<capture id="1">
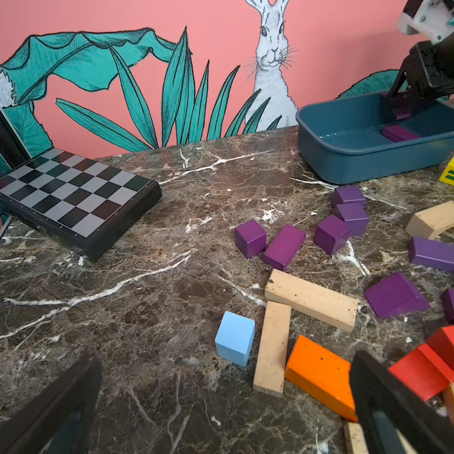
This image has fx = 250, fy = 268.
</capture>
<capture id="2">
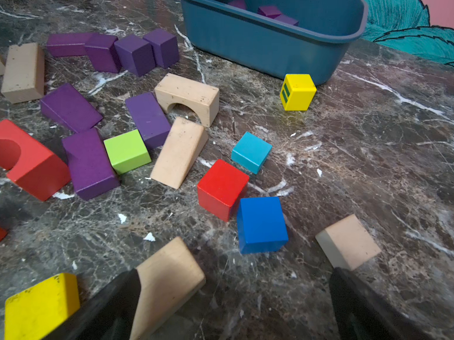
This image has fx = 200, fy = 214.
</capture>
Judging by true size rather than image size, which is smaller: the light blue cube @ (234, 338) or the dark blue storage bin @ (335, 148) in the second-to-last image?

light blue cube

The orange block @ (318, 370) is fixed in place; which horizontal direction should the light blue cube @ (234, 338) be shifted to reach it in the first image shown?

right

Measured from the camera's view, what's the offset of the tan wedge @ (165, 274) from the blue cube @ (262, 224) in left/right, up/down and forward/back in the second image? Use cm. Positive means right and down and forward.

(-5.9, 2.2, -2.0)

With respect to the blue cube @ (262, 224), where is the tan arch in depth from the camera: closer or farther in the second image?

farther

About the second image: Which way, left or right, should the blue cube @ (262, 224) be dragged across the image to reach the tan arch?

left

